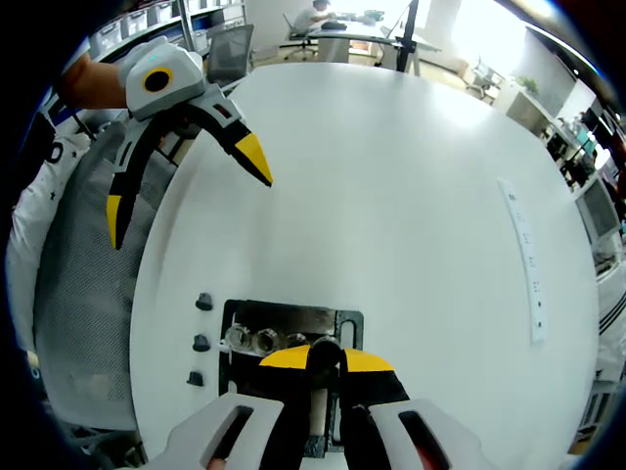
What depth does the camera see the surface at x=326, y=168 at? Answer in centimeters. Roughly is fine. 26cm
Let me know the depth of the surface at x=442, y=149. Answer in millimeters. 291mm
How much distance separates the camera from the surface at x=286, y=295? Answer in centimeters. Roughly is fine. 20cm
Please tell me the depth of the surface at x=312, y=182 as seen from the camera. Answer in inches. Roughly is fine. 10in
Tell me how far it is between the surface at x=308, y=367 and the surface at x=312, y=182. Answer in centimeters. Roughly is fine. 22cm
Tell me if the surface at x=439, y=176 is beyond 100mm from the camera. Yep
